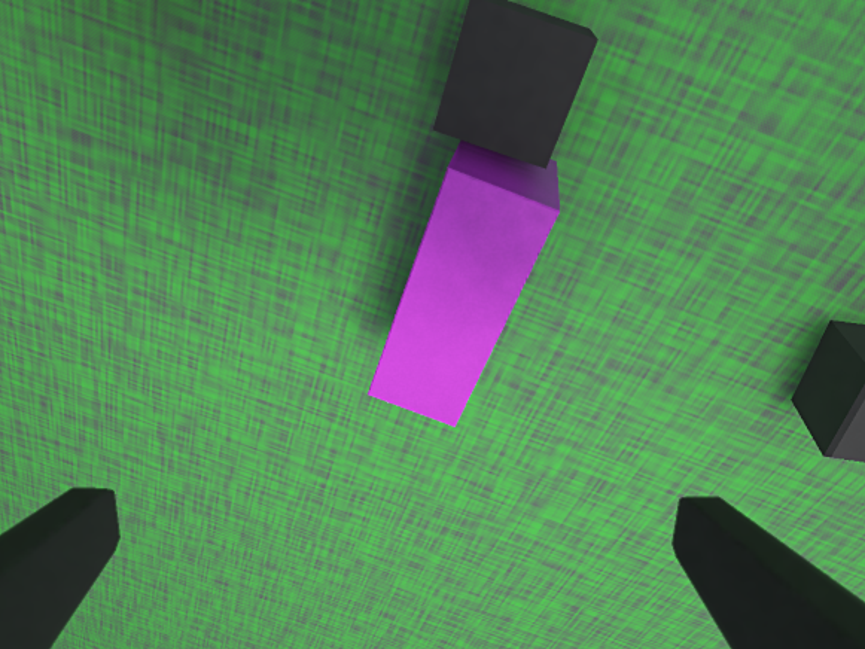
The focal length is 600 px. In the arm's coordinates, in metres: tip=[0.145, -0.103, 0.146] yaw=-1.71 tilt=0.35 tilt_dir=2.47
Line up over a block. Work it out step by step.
Block: pixel (465, 279)
Spot straight below the gripper: (462, 279)
Offset right in the picture ≈ 0.001 m
Offset up in the picture ≈ 0.000 m
Picture right, in the arm's axes = (cos(yaw), sin(yaw)) = (cos(-1.71), sin(-1.71)) = (-0.139, -0.990)
Picture up, in the arm's axes = (-sin(yaw), cos(yaw)) = (0.990, -0.139)
Move = offset right * picture right + offset up * picture up = 0.001 * (-0.139, -0.990) + 0.000 * (0.990, -0.139) = (0.000, -0.001) m
Goal = tip + move = (0.145, -0.103) + (0.000, -0.001) = (0.145, -0.104) m
Length of the move = sqrt(0.000^2 + (-0.001)^2) = 0.001 m
Lined up to begin with (within 0.02 m)? 0.001 < 0.02, so yes
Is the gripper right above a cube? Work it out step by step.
Cube: pixel (514, 79)
Spot straight below the gripper: (462, 279)
Offset right in the picture ≈ 0.008 m
Offset up in the picture ≈ 0.052 m
Picture right, in the arm's axes = (cos(yaw), sin(yaw)) = (cos(-1.71), sin(-1.71)) = (-0.139, -0.990)
Picture up, in the arm's axes = (-sin(yaw), cos(yaw)) = (0.990, -0.139)
Move = offset right * picture right + offset up * picture up = 0.008 * (-0.139, -0.990) + 0.052 * (0.990, -0.139) = (0.050, -0.015) m
Goal = tip + move = (0.145, -0.103) + (0.050, -0.015) = (0.195, -0.118) m
Length of the move = sqrt(0.050^2 + (-0.015)^2) = 0.052 m
Lined up (within 0.02 m)? 0.052 >= 0.02, so no
